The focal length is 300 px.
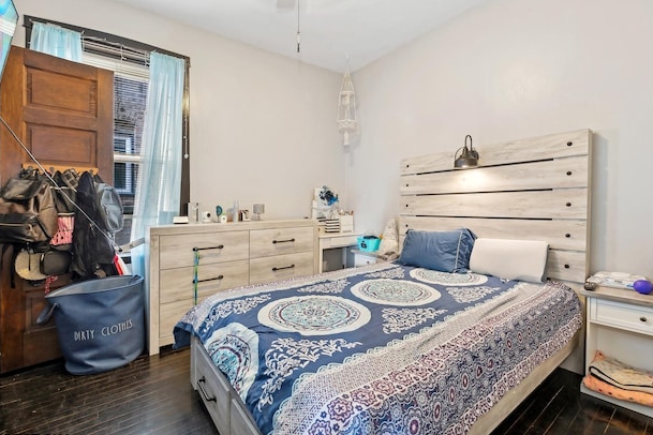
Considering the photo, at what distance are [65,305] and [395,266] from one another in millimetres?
2406

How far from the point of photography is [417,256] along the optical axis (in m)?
2.58

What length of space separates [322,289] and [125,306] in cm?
146

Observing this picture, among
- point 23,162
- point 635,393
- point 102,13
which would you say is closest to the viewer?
point 635,393

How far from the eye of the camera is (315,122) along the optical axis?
383 centimetres

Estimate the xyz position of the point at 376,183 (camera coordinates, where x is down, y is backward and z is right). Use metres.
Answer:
(-0.42, -3.70, 0.62)

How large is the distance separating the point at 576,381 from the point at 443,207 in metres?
1.57

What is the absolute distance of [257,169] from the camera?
11.0 ft

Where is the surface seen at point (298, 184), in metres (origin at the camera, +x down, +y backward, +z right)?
(-0.40, -3.69, -0.34)

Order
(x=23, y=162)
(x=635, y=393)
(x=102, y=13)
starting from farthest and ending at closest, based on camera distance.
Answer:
(x=102, y=13)
(x=23, y=162)
(x=635, y=393)

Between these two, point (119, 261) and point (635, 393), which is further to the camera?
point (119, 261)

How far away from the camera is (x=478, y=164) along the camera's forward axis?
102 inches

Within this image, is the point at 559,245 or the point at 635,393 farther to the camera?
the point at 559,245

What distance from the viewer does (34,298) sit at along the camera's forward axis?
2152mm

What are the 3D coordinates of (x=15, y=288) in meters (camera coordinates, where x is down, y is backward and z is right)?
(0.49, -2.08, -2.14)

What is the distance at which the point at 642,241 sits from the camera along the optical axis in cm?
190

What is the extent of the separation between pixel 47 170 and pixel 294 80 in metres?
2.54

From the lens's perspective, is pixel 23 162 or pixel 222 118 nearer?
pixel 23 162

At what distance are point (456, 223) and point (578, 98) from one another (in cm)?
126

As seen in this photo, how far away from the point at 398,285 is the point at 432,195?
1269 millimetres

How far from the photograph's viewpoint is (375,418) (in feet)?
2.80

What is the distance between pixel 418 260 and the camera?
2567mm

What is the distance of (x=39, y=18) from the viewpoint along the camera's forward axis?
7.40 feet
